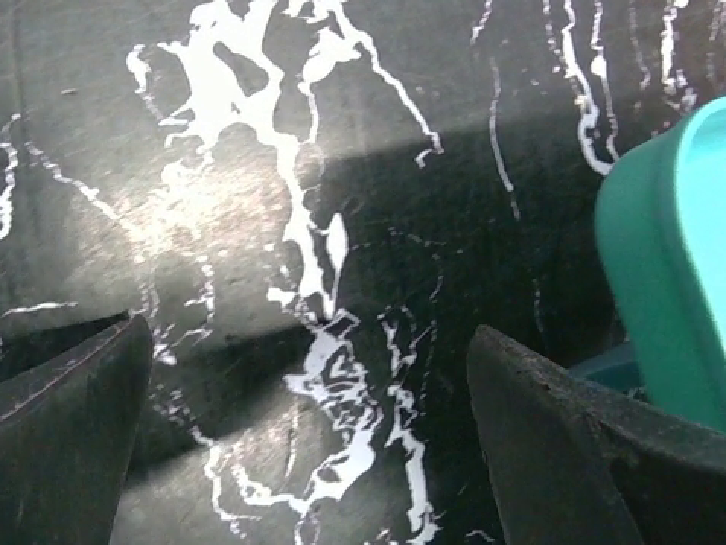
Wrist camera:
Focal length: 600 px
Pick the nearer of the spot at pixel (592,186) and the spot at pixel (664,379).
The spot at pixel (664,379).
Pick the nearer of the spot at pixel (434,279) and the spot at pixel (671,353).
The spot at pixel (671,353).
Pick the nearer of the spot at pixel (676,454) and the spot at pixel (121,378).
The spot at pixel (676,454).
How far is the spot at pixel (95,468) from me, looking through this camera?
About 112 mm.
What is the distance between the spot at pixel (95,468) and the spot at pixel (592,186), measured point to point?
About 191 mm.
